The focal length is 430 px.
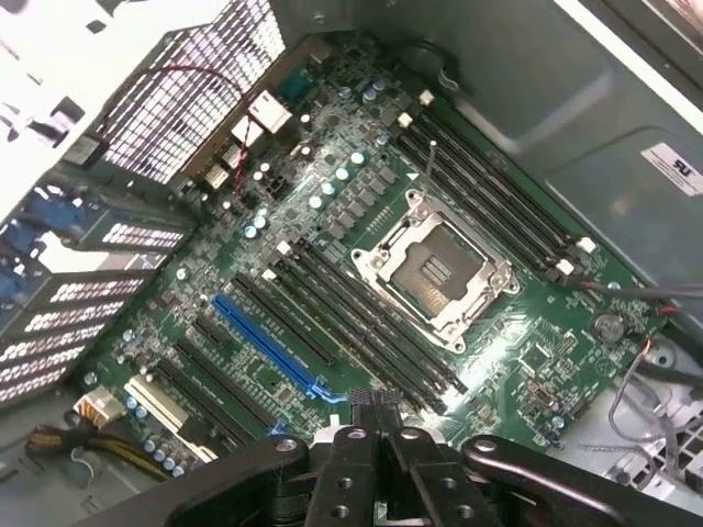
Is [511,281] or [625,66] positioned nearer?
[625,66]

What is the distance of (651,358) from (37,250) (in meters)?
0.387

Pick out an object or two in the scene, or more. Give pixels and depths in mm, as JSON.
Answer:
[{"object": "bare CPU socket", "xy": [434, 268], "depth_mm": 297}]

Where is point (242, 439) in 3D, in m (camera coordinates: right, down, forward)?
(-0.074, 0.117, 0.295)

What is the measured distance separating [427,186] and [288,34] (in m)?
0.123

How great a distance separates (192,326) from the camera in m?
0.304

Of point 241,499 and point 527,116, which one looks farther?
point 527,116

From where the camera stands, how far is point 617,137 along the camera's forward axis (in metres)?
0.203

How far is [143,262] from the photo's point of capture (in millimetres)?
272

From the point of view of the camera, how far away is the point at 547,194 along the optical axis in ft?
0.976

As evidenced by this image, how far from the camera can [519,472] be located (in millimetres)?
92

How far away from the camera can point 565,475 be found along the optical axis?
0.089 metres

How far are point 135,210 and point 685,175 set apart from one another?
261 mm

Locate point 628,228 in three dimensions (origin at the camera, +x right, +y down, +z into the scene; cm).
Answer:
(17.0, -2.5, 26.2)

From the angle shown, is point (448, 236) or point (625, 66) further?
point (448, 236)

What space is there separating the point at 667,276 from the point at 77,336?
0.375 metres

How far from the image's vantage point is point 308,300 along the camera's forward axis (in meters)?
0.299

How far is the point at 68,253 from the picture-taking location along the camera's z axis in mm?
199
